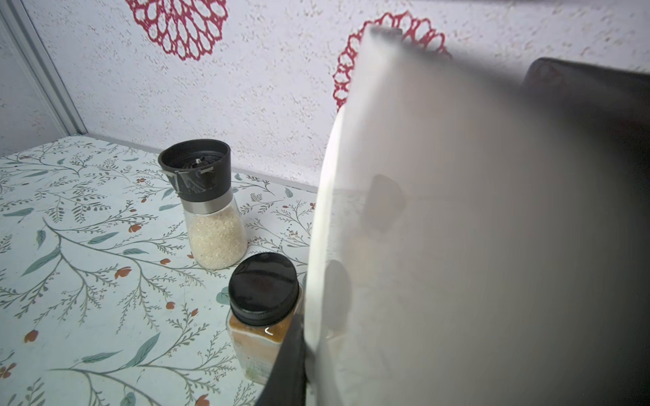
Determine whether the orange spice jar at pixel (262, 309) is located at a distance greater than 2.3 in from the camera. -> Yes
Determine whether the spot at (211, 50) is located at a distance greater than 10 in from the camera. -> Yes
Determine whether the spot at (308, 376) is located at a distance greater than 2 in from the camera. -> Yes
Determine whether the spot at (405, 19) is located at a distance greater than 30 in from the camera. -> No
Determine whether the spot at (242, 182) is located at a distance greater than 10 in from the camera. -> Yes
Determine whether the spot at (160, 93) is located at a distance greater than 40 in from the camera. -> No
